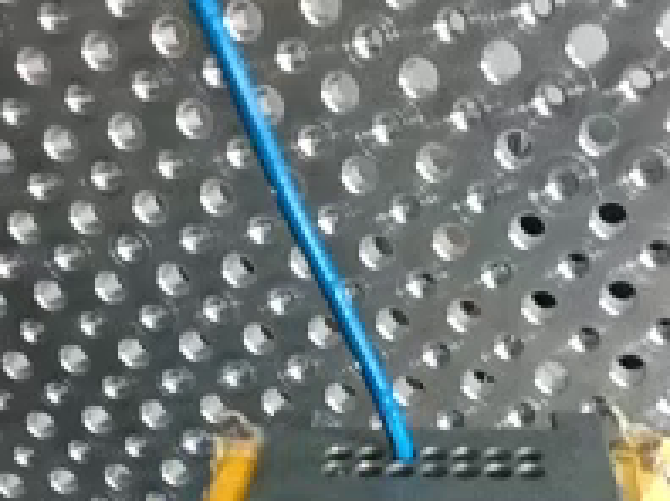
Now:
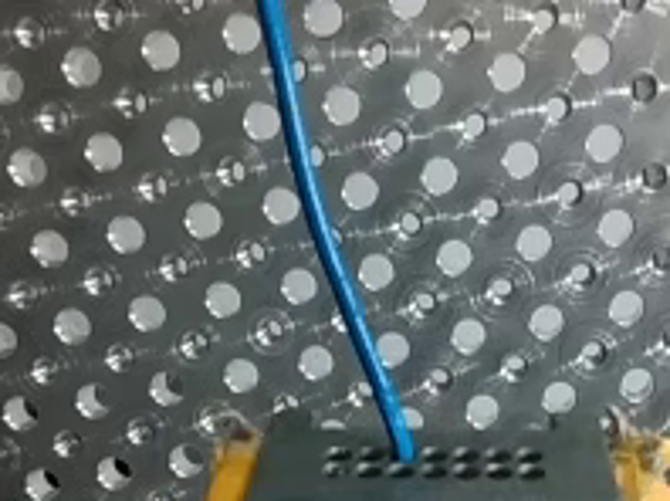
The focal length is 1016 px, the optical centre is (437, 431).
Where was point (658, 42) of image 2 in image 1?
out of view
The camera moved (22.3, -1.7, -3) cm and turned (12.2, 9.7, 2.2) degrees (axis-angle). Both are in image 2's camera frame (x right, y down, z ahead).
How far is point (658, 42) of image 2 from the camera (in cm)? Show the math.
Same point in image 1: out of view, so can't triangulate
Estimated depth: about 26.6 cm
